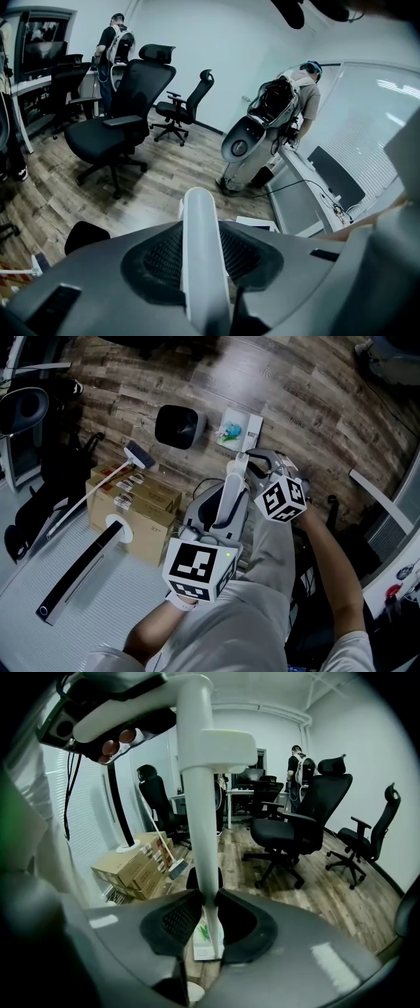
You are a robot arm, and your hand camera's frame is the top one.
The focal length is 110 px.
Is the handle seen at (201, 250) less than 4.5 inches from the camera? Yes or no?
yes
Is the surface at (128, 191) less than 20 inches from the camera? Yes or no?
no
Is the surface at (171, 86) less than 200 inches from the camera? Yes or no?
yes
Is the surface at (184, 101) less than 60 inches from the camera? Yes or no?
yes
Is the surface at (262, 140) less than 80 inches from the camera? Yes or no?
yes
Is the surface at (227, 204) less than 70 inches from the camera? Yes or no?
yes
